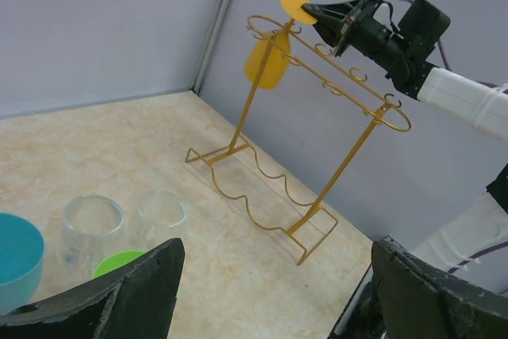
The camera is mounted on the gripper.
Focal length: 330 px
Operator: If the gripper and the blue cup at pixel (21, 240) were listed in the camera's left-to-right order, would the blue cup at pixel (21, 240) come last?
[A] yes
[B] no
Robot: [B] no
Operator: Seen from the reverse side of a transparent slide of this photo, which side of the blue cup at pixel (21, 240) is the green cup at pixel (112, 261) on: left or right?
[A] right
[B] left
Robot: [B] left
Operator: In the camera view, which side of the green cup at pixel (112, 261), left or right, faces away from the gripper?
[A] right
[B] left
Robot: [B] left
